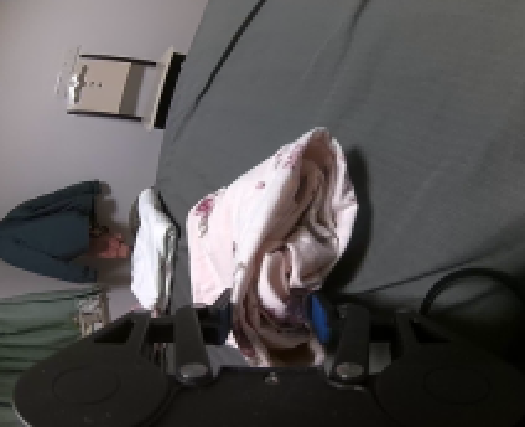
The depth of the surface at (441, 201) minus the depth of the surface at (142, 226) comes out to -0.403 m.
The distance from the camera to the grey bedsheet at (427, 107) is 0.127 m.
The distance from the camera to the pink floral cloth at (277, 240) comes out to 0.119 m.
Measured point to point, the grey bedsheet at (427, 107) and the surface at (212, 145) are 0.282 m apart.
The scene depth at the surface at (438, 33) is 0.112 m.
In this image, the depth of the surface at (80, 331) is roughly 1.234 m.
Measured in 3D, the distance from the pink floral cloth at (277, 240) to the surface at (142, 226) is 0.483 m.
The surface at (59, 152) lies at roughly 1.191 m from the camera.
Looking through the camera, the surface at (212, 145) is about 0.352 m away.
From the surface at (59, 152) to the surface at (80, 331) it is 1.094 m.
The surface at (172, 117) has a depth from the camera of 0.532 m.
